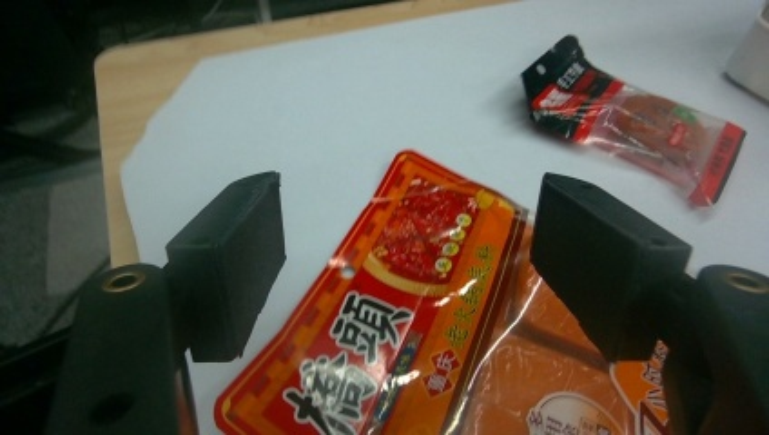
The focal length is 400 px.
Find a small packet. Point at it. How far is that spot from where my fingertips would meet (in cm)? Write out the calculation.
Where the fingertips would meet: at (401, 200), depth: about 10.8 cm
Small packet: at (635, 116), depth: about 27.5 cm
Ahead = object depth - fingertip depth = 27.5 - 10.8 = 16.7 cm
Right of the fingertips: about 17.2 cm
Down from the fingertips: about -6.7 cm
Distance = sqrt(ahead^2 + right^2 + down^2) = sqrt(16.7^2 + 17.2^2 + (-6.7)^2) = 24.9 cm
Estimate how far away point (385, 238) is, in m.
0.217
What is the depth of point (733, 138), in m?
0.283
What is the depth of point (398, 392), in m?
0.163
